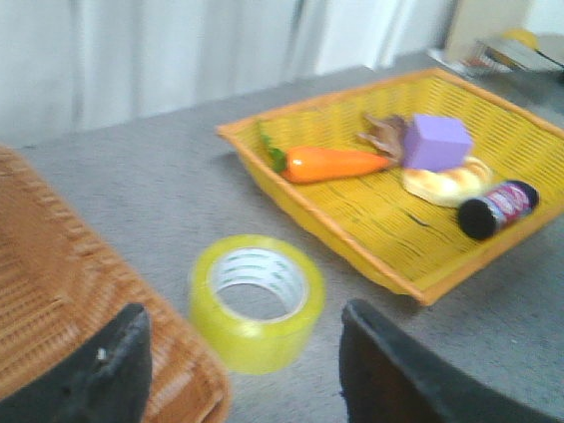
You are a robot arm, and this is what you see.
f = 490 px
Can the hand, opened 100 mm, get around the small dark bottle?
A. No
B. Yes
B
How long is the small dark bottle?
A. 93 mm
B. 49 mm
A
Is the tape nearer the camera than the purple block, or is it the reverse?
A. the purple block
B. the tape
B
